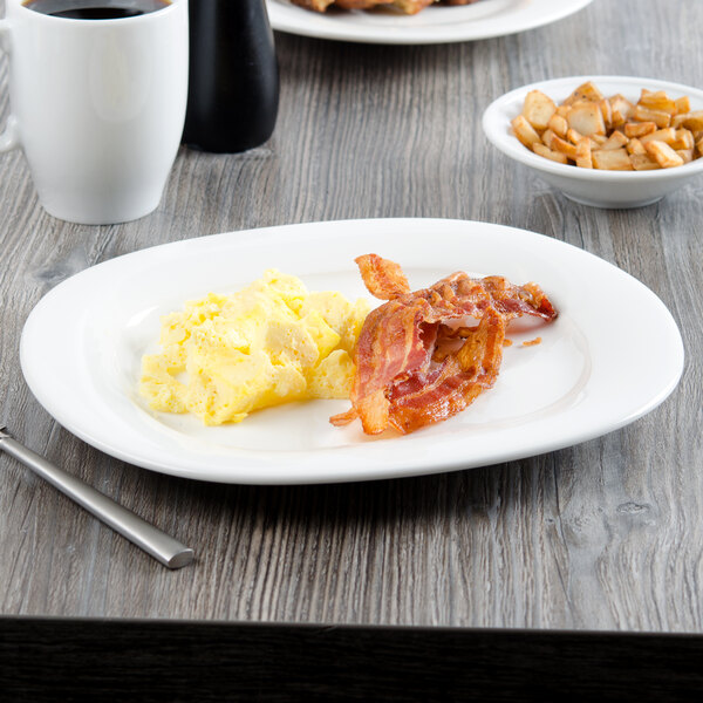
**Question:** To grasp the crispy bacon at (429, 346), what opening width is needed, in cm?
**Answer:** Approx. 11.0 cm.

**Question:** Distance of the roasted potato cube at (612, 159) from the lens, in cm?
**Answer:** Approx. 91.5 cm.

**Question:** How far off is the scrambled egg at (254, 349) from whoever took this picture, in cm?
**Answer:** Approx. 71.0 cm.

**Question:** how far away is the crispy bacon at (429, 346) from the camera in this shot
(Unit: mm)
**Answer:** Approx. 739 mm.

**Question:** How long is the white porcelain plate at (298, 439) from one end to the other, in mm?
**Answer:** Approx. 300 mm.

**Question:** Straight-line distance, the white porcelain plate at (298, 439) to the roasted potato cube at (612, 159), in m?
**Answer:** Approx. 0.310 m.

